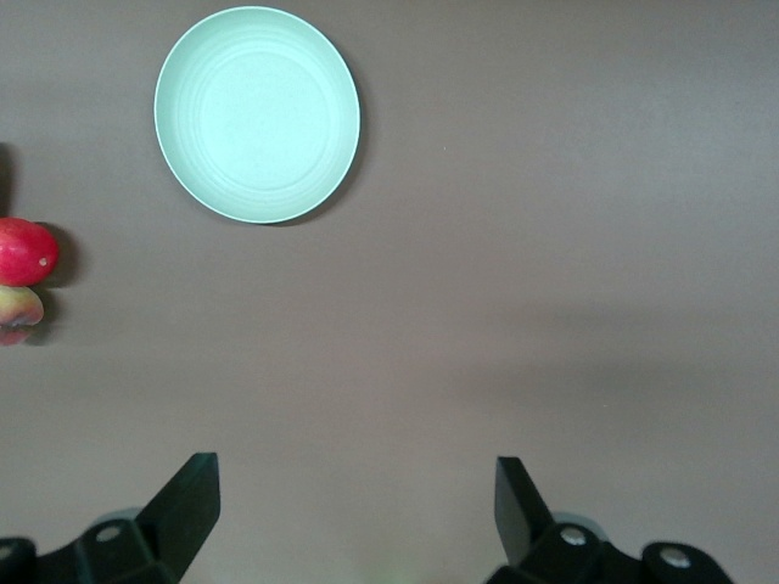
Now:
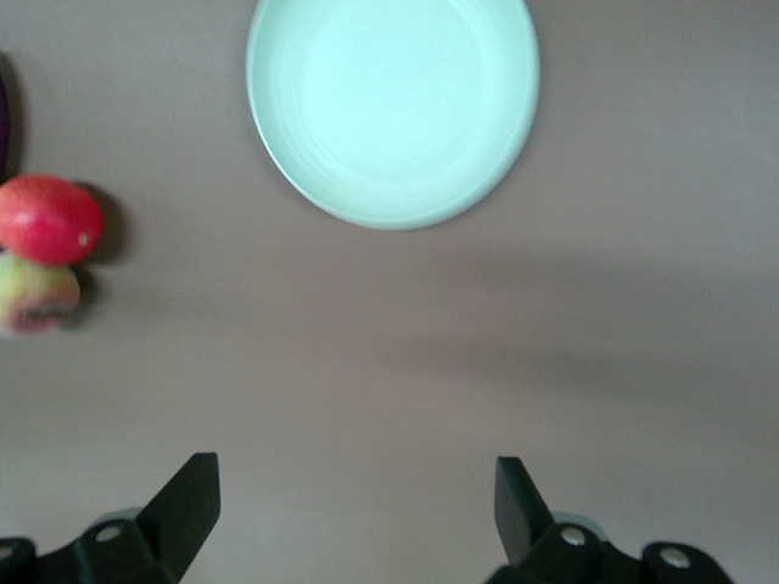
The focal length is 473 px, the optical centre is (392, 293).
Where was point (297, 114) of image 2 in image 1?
[197, 151]
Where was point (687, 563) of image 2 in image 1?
on the gripper
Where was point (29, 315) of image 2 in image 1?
[3, 328]
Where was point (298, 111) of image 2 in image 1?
[198, 148]
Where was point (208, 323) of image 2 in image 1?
[149, 321]
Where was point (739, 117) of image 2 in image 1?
[511, 114]
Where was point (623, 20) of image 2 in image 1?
[417, 58]
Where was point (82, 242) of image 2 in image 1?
[42, 265]
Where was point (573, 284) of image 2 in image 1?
[422, 250]
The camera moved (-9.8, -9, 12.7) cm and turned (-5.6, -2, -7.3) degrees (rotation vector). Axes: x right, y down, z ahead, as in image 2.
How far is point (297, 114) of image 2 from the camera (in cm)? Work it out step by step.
In image 1: (197, 151)
Lens distortion: small
With the camera's turn undone = (197, 151) rotated by (5.6, 2, 7.3) degrees = (232, 78)
Disparity in x = 232 − 297 = -65 px
Pixels from centre = 232 − 392 = -160 px
Depth = (focal length × move right − pixels from centre × move ahead) / disparity = (473 × (-9.8) − (-160) × 12.7) / (-65) = (-4635.4 − (-2032)) / (-65) = -2603.4 / (-65) = 40.1 cm
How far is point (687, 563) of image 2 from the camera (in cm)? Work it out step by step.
In image 1: it moves with the camera, so can't triangulate
Depth ≈ 9.2 cm
